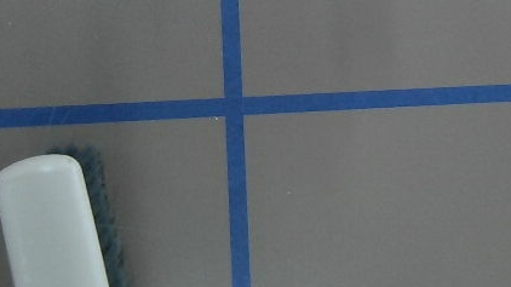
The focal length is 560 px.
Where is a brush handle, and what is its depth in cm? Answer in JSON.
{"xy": [55, 257], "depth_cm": 24.0}
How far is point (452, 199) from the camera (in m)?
0.310
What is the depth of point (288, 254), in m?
0.301
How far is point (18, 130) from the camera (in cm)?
29.0
